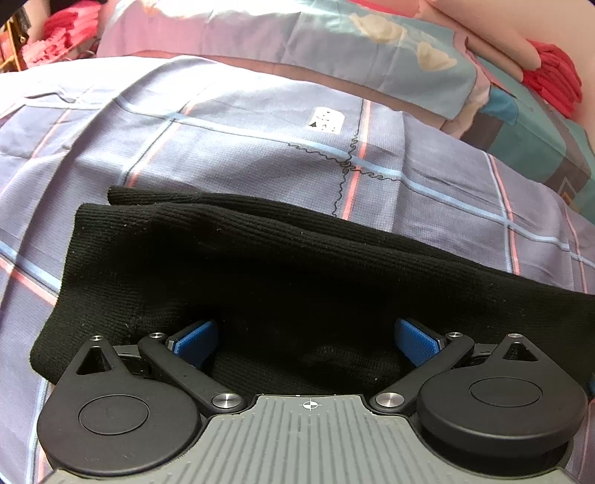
From the camera's viewpoint, the farther of the black ribbed-knit pants located at [282, 268] and the patchwork quilt located at [372, 48] is the patchwork quilt.
The range from the camera to the blue plaid bedsheet located at [230, 149] is 18 centimeters.
The 3D distance between the black ribbed-knit pants located at [282, 268] and the patchwork quilt located at [372, 48] comes to 59 centimeters.
From where the picture was taken, the surface at [222, 473] is about 4 centimeters away.
From the camera's viewpoint, the closer of the surface at [521, 245] and the surface at [343, 334] is the surface at [343, 334].
The scene depth at the surface at [228, 192] is 17 centimeters.
The surface at [330, 19] is at a depth of 46 centimeters.
